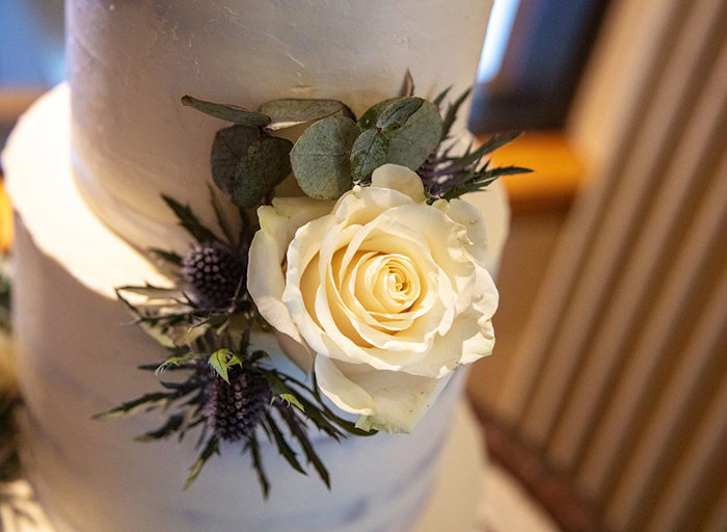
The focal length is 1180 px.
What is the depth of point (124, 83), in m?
0.39
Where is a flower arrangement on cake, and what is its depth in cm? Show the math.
Location: (322, 280)
Edge pixels: (188, 485), (465, 92)
Span in pixels = √((465 - 188)² + (485 - 92)²) = 481 px
Physical span ≈ 14.7 cm
Distance from the camera = focal length · physical span / span in pixels = 1180 · 14.7 / 481 = 36.1 cm
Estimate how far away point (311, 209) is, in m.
0.36
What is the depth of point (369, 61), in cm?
37.7
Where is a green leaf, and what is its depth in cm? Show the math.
Location: (227, 112)
Edge pixels: (182, 100), (269, 123)
Span in pixels = √((269 - 182)² + (123 - 100)²) = 90 px
Physical span ≈ 2.7 cm
Distance from the camera = focal length · physical span / span in pixels = 1180 · 2.7 / 90 = 35.4 cm
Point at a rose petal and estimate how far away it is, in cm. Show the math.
Location: (272, 276)
Edge pixels: (280, 200), (280, 347)
Span in pixels = 347 - 200 = 147 px
Physical span ≈ 4.4 cm
Distance from the camera = focal length · physical span / span in pixels = 1180 · 4.4 / 147 = 35.3 cm
